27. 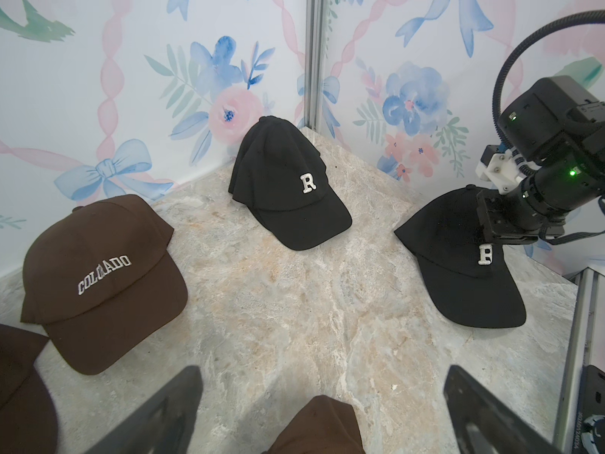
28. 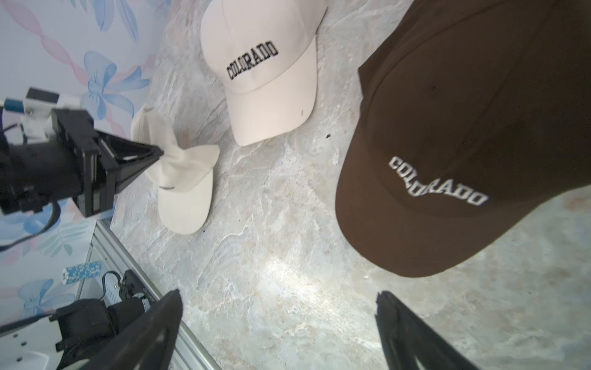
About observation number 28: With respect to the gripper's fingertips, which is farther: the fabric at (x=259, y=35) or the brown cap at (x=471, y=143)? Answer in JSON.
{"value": "fabric"}
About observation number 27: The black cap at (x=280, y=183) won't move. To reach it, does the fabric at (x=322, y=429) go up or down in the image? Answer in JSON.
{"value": "up"}
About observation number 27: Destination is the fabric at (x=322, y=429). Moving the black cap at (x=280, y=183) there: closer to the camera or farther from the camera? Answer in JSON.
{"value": "closer"}
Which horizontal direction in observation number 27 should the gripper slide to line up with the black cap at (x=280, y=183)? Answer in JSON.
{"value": "left"}
